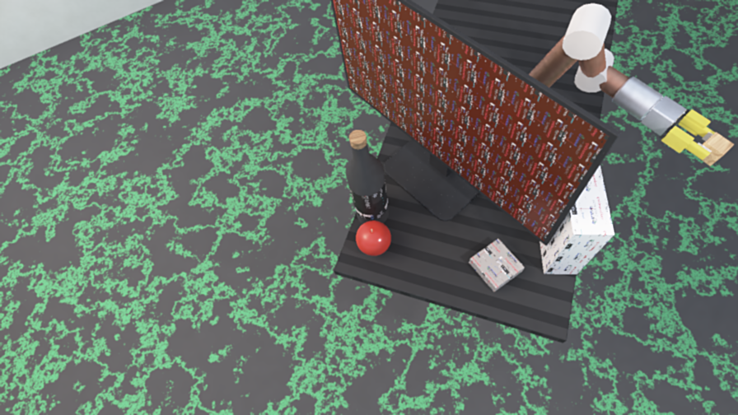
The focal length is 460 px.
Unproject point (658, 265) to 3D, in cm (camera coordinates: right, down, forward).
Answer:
(110.0, 22.1, 173.9)

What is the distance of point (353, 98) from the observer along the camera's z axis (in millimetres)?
2254

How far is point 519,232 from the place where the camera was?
101.8 cm

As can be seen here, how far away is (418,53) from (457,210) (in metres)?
0.384

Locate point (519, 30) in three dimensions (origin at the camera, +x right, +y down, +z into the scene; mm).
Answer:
(424, -498, 1290)

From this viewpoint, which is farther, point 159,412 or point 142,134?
point 142,134

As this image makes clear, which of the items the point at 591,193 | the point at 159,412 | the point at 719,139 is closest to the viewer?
the point at 591,193

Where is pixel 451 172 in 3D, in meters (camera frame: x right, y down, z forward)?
(0.198, -0.084, 1.092)

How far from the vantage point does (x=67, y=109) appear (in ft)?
7.907

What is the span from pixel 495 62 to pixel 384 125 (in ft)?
4.926

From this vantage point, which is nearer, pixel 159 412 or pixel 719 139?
pixel 719 139

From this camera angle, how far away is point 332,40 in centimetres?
244.8

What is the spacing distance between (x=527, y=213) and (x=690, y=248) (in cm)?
127.6

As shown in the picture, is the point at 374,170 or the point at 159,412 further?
the point at 159,412

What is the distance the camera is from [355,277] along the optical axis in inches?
39.75

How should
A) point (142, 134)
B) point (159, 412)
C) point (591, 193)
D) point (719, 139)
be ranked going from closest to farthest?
point (591, 193) → point (719, 139) → point (159, 412) → point (142, 134)

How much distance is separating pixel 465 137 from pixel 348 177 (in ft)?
0.782

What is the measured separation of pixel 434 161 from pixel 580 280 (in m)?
1.004

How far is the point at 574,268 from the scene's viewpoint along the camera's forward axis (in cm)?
93.4

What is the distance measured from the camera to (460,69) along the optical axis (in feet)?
2.459

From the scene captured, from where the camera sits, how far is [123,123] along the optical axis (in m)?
2.325

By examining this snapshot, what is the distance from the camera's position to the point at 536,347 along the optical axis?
64.92 inches

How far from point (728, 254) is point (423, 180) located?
1.409 metres
